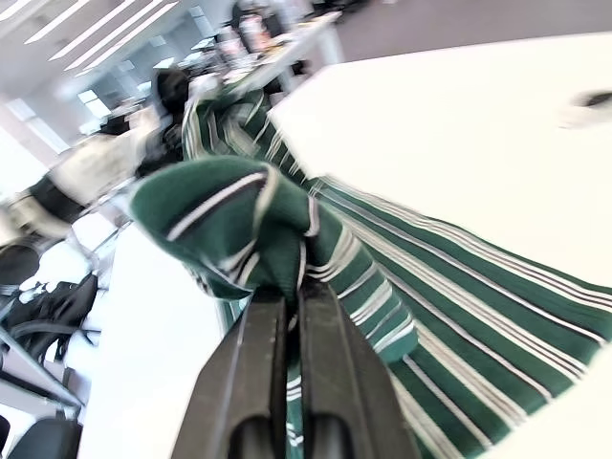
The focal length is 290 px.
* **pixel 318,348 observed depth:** 62 millimeters
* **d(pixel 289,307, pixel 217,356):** 24 millimeters
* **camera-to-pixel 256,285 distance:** 82 millimeters
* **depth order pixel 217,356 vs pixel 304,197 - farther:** pixel 304,197
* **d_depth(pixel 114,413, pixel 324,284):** 269 millimeters
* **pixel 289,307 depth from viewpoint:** 80 millimeters
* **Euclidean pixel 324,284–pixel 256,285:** 19 millimeters
